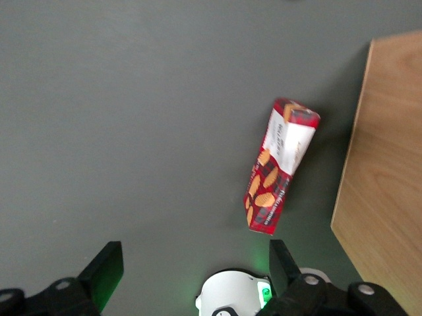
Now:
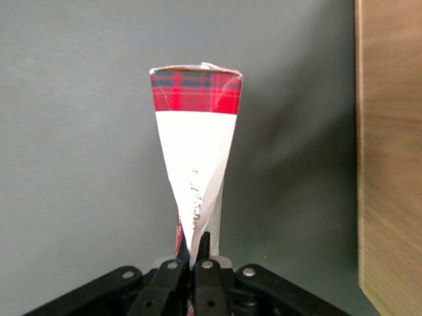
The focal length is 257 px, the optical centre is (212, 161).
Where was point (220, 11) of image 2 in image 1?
[293, 55]
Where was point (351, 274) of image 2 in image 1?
[327, 220]
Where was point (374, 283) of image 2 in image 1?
[338, 222]
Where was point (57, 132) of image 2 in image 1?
[187, 101]
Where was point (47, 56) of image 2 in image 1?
[195, 61]
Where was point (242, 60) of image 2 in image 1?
[297, 83]
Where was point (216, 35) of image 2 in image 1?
[287, 67]
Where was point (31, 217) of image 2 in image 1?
[158, 145]
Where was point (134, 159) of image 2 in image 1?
[224, 125]
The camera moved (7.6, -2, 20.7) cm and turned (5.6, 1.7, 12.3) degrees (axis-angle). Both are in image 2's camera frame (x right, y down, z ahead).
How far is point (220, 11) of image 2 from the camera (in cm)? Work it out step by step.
Same point in image 1: (293, 55)
Lens distortion: small
With the camera's turn undone = (293, 55) rotated by (-5.6, -1.7, -12.3) degrees = (261, 71)
Disparity in y = 71 - 11 = 60 px
Pixels from centre = 71 - 161 = -90 px
Depth = (focal length · move down - pixels from centre · move ahead) / disparity = (257 · (-2) - (-90) · 20.7) / 60 = (-514 - (-1863)) / 60 = 1349 / 60 = 22.5 cm
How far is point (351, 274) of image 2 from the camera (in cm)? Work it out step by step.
Same point in image 1: (327, 220)
Lens distortion: small
With the camera's turn undone = (327, 220) rotated by (-5.6, -1.7, -12.3) degrees = (333, 220)
Disparity in y = 220 - 274 = -54 px
Pixels from centre = 220 - 161 = 59 px
Depth = (focal length · move down - pixels from centre · move ahead) / disparity = (257 · (-2) - 59 · 20.7) / (-54) = (-514 - 1221.3) / (-54) = -1735.3 / (-54) = 32.1 cm
